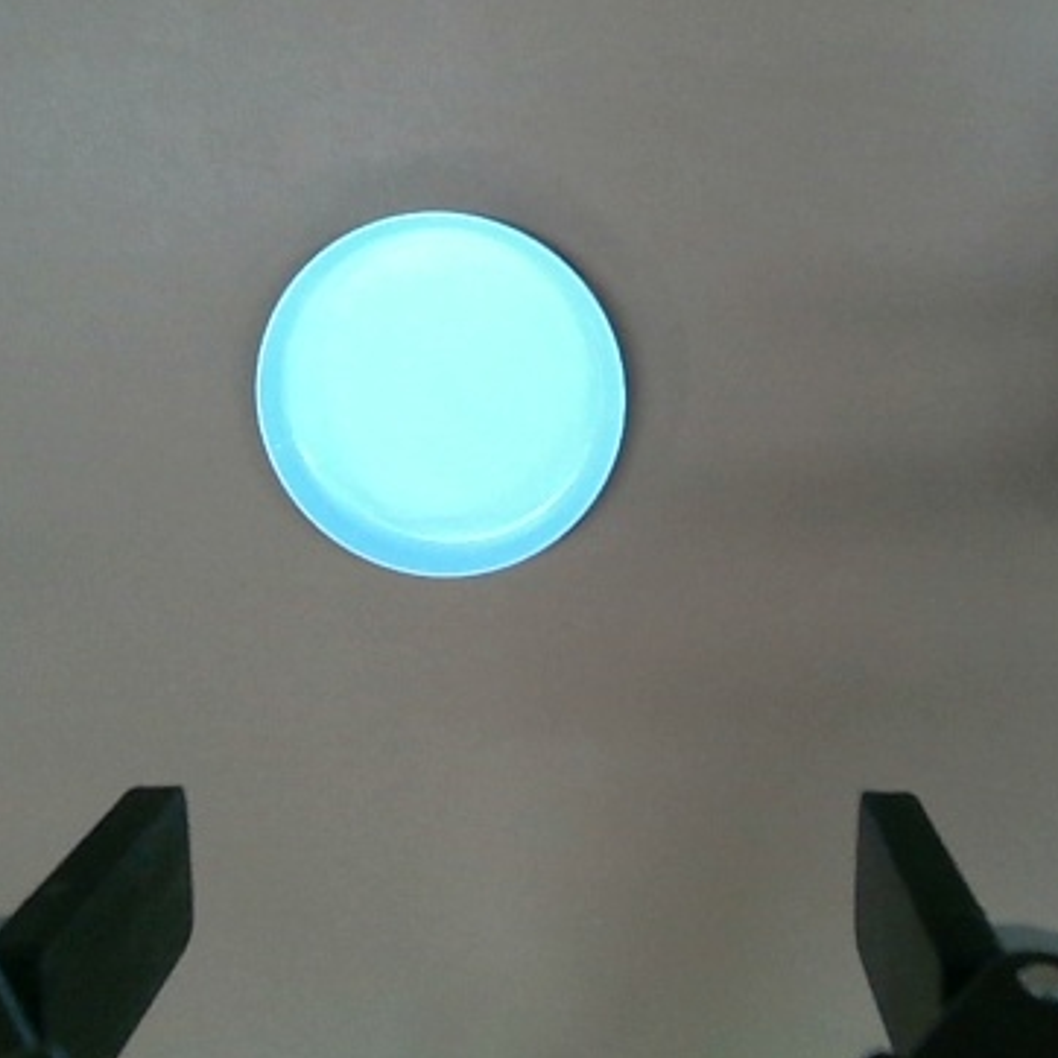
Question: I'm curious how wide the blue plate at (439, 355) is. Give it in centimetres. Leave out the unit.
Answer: 18.6

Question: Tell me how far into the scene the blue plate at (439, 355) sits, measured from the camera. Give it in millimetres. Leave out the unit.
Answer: 580

